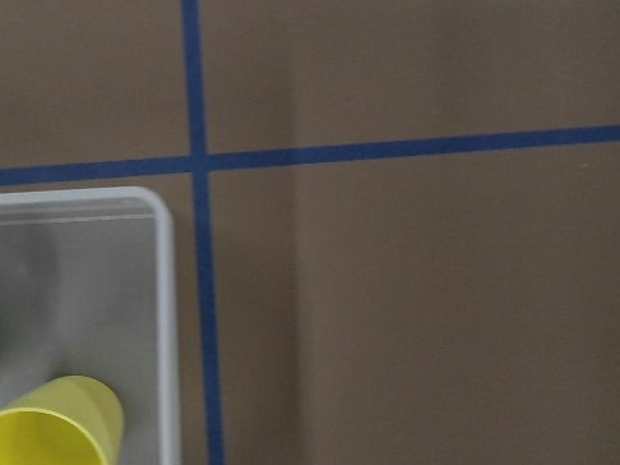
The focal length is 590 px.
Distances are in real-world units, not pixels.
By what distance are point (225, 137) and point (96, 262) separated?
104 millimetres

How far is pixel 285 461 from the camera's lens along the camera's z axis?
36.3cm

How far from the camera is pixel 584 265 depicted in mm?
378

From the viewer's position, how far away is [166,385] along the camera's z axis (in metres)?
0.255

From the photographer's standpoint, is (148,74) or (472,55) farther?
(472,55)

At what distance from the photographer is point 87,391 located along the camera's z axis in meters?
0.320

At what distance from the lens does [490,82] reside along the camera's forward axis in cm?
36.3

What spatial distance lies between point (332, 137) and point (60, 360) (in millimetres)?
206

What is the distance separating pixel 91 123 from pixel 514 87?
25.4 cm

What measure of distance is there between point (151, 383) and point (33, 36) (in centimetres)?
21.1

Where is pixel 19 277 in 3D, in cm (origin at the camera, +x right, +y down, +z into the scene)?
(-16.7, 2.6, 33.7)

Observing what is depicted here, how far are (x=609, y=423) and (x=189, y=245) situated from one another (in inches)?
11.29

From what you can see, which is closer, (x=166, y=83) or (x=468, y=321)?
(x=166, y=83)

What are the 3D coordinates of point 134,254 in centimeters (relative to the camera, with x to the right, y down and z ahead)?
(-10.2, 1.3, 34.3)

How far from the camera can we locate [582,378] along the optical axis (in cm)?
38.2

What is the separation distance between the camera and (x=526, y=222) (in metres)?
0.371

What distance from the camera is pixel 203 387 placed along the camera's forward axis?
35.4 cm

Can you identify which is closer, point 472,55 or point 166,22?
point 166,22

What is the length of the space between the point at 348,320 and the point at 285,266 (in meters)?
0.051

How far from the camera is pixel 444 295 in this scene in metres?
0.368

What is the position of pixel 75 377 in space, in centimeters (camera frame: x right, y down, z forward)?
(-13.4, 8.3, 33.8)
